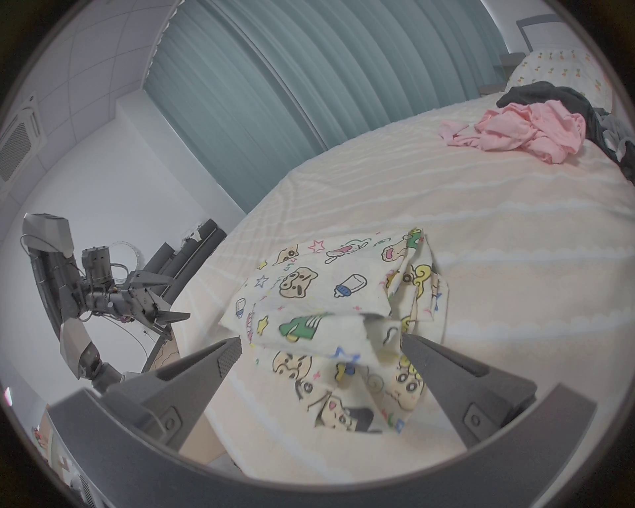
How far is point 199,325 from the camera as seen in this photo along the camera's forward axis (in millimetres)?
390

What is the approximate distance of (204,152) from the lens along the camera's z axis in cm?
179.0

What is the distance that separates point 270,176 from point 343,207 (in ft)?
5.703

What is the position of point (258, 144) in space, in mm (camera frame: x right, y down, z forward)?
(-615, -1140, 1543)

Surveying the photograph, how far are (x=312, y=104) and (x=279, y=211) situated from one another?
113.4 centimetres

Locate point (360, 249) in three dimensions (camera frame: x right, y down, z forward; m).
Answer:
(0.056, -0.007, 0.216)

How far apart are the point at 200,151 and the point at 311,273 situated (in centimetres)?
260.4

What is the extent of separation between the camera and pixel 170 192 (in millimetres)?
1737

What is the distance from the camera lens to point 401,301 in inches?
5.68

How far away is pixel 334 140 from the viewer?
130.1 centimetres

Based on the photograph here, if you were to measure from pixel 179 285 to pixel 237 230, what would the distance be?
5.171ft

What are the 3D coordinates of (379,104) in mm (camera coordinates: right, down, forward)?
(454, -1097, 959)

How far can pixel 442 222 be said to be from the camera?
20.0 cm

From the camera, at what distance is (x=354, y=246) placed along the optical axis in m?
0.232

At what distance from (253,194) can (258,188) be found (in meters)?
0.158

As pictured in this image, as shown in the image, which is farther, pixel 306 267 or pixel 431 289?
pixel 306 267

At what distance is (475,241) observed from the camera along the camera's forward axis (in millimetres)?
153

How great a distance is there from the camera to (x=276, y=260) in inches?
11.40

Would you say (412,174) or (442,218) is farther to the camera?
(412,174)

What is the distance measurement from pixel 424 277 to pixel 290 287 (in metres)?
0.148

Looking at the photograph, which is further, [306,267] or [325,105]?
[325,105]

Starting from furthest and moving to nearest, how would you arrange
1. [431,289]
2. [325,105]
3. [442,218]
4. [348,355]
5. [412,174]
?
[325,105] > [412,174] > [442,218] > [431,289] > [348,355]

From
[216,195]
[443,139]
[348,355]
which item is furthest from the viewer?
[216,195]
